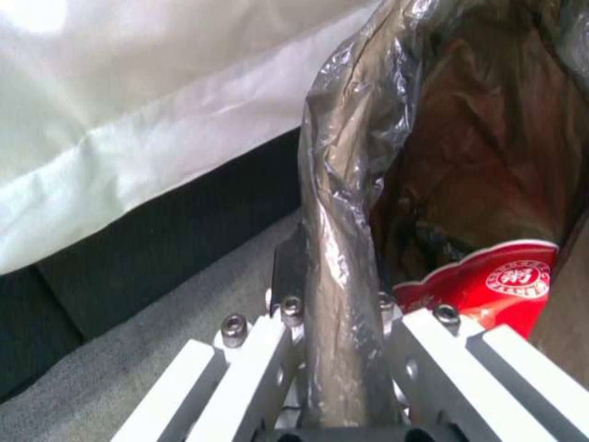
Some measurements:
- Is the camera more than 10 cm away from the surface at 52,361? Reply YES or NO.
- YES.
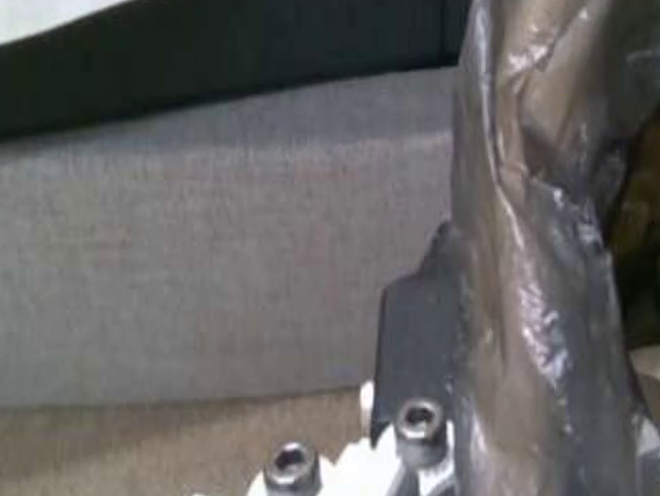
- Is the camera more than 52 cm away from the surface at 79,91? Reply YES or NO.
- NO.
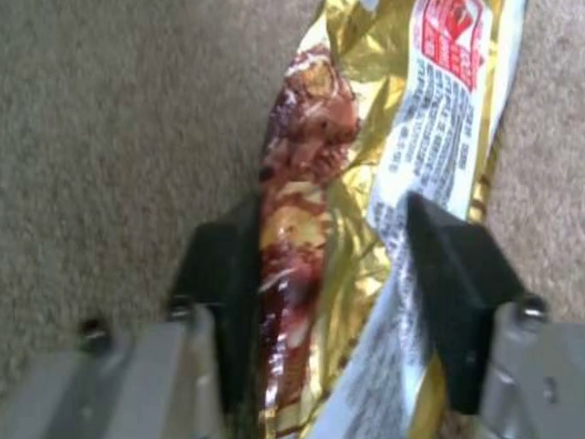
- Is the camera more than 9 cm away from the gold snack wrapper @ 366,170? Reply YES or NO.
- YES.
